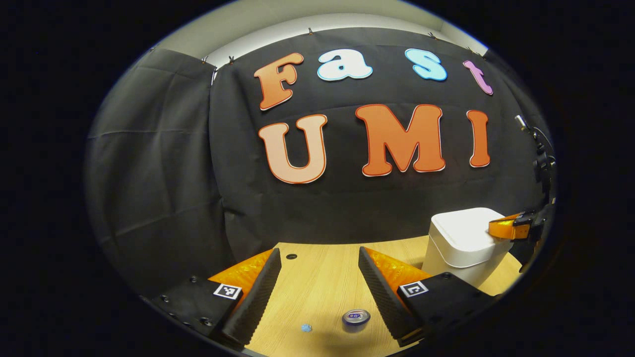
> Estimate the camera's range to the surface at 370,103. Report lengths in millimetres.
536 mm
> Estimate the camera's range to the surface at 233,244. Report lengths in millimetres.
664 mm
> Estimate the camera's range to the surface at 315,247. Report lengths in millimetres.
748 mm
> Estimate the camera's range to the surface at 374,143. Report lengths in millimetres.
569 mm
